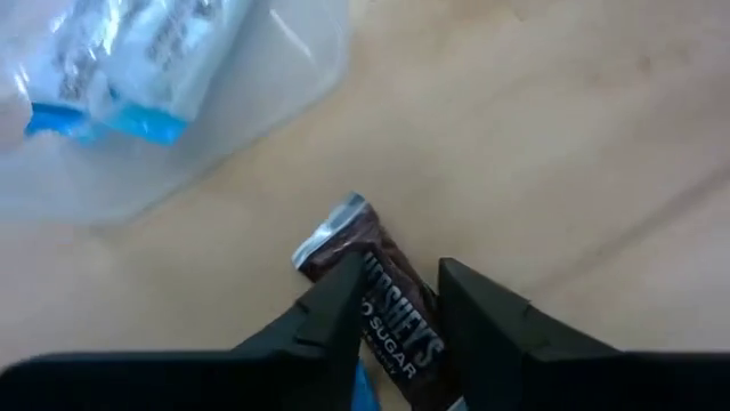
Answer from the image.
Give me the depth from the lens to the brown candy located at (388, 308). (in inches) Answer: about 3.9 inches
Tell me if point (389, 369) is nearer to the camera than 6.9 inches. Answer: yes
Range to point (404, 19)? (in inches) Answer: about 4.6 inches
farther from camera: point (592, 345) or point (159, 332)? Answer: point (159, 332)
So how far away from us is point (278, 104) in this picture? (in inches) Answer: about 4.7 inches
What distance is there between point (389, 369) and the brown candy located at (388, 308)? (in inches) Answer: about 0.6 inches
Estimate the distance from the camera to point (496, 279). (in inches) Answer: about 4.0 inches
